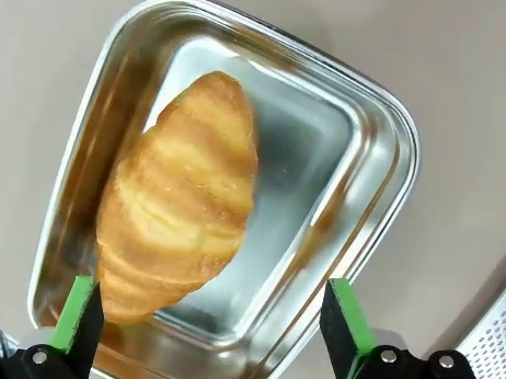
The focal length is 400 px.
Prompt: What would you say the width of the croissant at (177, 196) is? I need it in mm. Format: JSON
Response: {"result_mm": 68}

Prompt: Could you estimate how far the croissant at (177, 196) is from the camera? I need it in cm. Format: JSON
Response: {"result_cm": 16.4}

